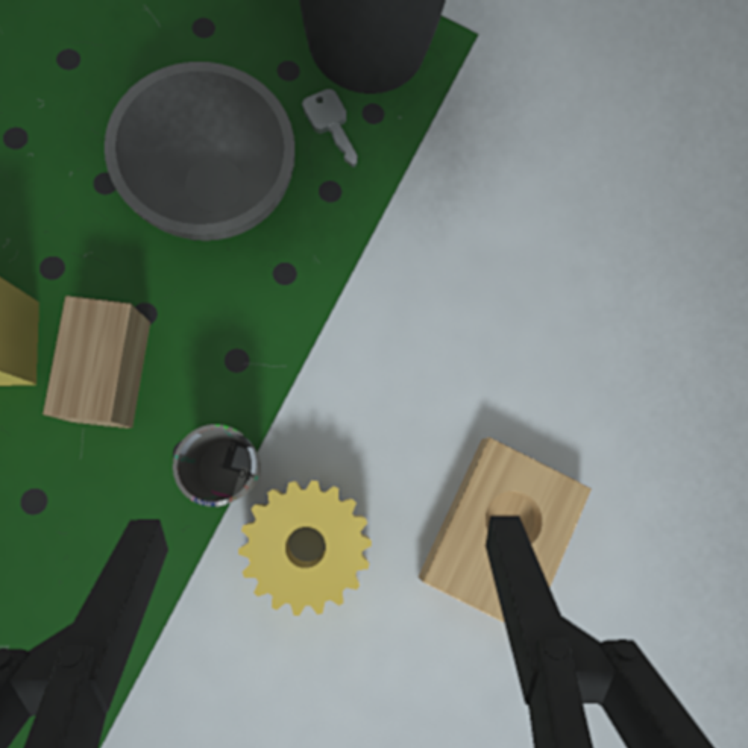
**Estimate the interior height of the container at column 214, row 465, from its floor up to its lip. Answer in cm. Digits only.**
3.2

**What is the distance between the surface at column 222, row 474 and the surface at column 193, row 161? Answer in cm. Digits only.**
15.4

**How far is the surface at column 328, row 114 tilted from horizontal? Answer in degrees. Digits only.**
0

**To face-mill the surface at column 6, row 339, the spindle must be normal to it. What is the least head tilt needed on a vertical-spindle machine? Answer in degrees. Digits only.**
90

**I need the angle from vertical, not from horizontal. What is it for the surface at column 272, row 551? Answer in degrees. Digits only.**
90

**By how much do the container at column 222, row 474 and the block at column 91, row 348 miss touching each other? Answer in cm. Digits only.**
3.3

